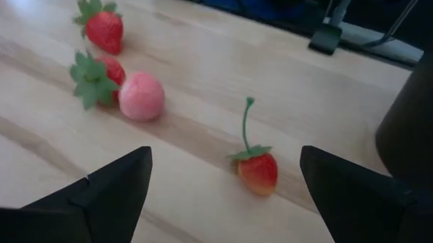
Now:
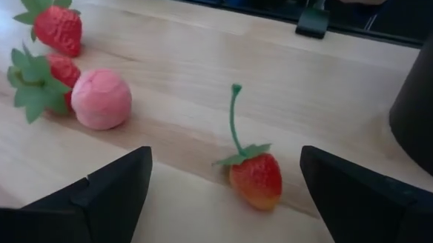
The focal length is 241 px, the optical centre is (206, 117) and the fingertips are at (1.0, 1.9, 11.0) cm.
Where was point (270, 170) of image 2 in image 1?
[270, 167]
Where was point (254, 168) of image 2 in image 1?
[257, 164]
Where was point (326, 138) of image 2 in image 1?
[319, 144]
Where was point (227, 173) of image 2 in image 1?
[236, 165]
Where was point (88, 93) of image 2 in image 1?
[135, 92]
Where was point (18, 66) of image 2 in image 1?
[81, 66]
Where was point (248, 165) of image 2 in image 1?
[253, 161]
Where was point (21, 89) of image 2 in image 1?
[81, 84]
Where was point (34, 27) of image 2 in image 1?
[85, 27]
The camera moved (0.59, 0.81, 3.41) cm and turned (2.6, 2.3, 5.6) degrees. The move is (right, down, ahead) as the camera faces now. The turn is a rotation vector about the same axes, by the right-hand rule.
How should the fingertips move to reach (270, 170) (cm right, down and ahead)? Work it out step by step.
In image 1: (270, 167)
Lens distortion: small
Without the rotation = (270, 167) rotated by (-2.6, -2.3, -5.6) degrees = (265, 172)
Parallax in x = 265 - 270 = -5 px, too small to triangulate
Estimated depth ≈ 10.6 cm
Right of the camera = (x - centre x) * depth / focal length = (270 - 206) * 10.6 / 241 = 2.8 cm
Down from the camera = (y - centre y) * depth / focal length = (170 - 117) * 10.6 / 241 = 2.3 cm
From the fingertips = (right, down, depth) - fingertips = (2.8, 2.3, 10.6) - (1.0, 1.9, 11.0) = (1.8, 0.4, -0.4) cm
Between the fingers? yes
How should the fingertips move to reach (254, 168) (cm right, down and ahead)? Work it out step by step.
In image 1: (257, 164)
Lens distortion: small
Without the rotation = (257, 164) rotated by (-2.6, -2.3, -5.6) degrees = (252, 170)
Parallax in x = 252 - 254 = -2 px, too small to triangulate
Estimated depth ≈ 10.6 cm
Right of the camera = (x - centre x) * depth / focal length = (254 - 206) * 10.6 / 241 = 2.1 cm
Down from the camera = (y - centre y) * depth / focal length = (168 - 117) * 10.6 / 241 = 2.2 cm
From the fingertips = (right, down, depth) - fingertips = (2.1, 2.2, 10.6) - (1.0, 1.9, 11.0) = (1.1, 0.3, -0.4) cm
Between the fingers? yes
